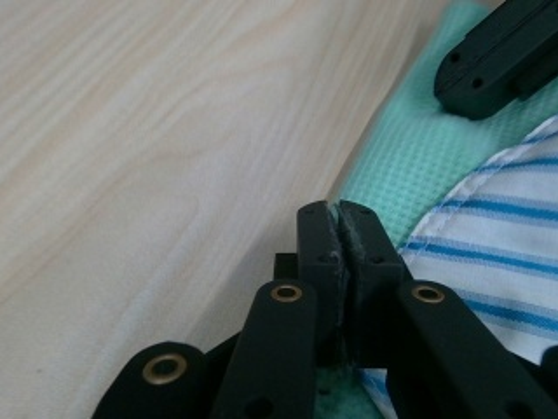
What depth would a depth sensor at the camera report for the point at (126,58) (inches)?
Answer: about 5.8 in
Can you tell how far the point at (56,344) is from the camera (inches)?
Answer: about 4.2 in
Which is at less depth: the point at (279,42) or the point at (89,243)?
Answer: the point at (89,243)
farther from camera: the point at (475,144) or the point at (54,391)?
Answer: the point at (475,144)
